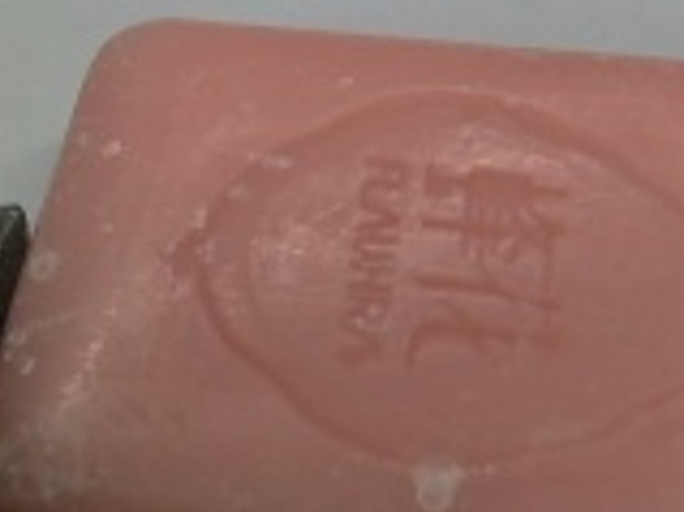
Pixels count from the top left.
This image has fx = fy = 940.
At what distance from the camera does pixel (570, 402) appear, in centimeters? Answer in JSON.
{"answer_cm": 7.0}
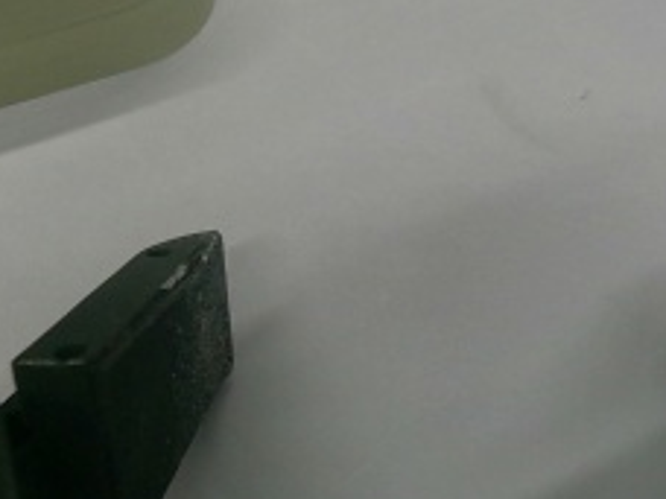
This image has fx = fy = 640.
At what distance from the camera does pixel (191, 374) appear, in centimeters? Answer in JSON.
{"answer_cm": 8.2}
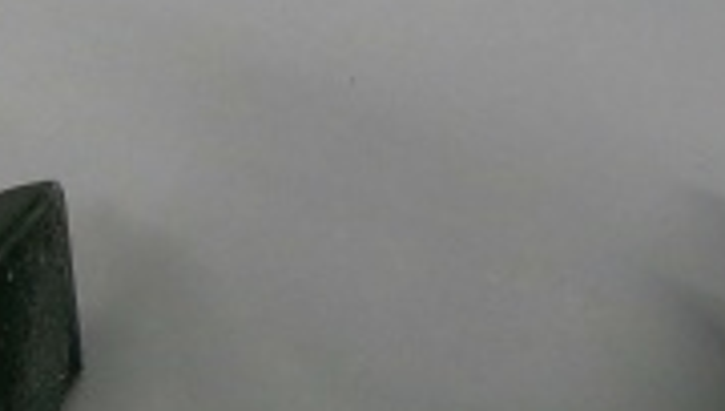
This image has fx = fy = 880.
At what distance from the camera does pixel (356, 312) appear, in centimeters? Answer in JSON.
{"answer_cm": 13.4}
